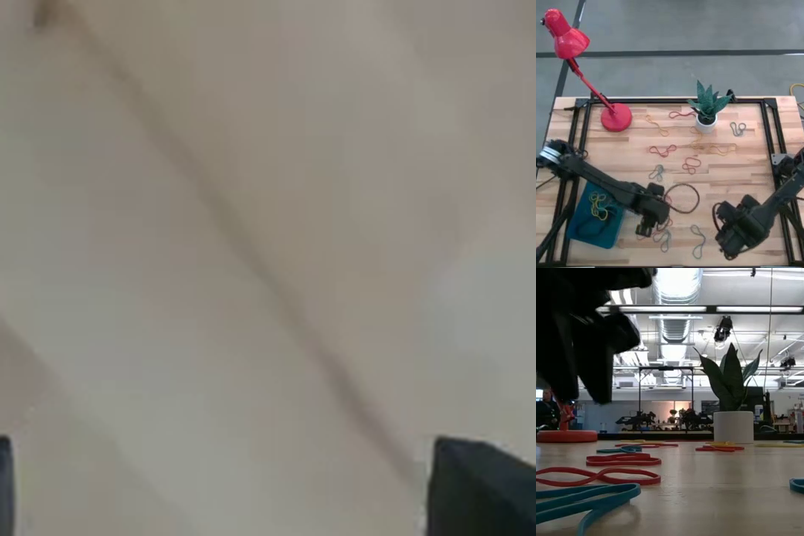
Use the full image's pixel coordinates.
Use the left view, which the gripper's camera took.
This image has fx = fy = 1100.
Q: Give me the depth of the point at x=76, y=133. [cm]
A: Approximately 19.6 cm.
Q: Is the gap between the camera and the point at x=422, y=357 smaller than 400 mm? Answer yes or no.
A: yes
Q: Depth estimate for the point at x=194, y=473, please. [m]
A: Close to 0.211 m.
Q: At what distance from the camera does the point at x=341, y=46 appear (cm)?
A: 20.5 cm from the camera.
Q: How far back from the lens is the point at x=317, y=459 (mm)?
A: 217 mm or so.
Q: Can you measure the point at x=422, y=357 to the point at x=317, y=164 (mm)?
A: Roughly 44 mm in a straight line.
